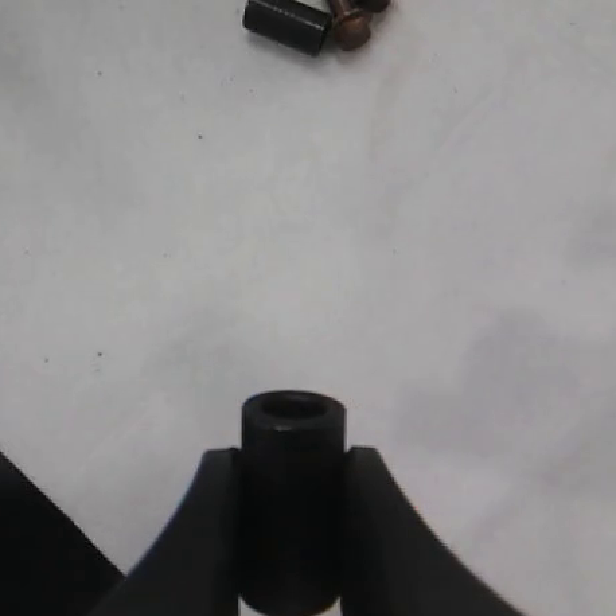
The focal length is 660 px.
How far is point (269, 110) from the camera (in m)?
0.29
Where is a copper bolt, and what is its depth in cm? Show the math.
Position in the image: (351, 23)
Edge pixels: (334, 26), (369, 21)
Size in pixels = √((369 - 334)² + (26 - 21)²) = 35 px
Physical size ≈ 1.4 cm
Depth = focal length × physical size / size in pixels = 660 × 1.4 / 35 = 26.4 cm
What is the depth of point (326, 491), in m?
0.10
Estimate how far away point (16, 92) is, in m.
0.29
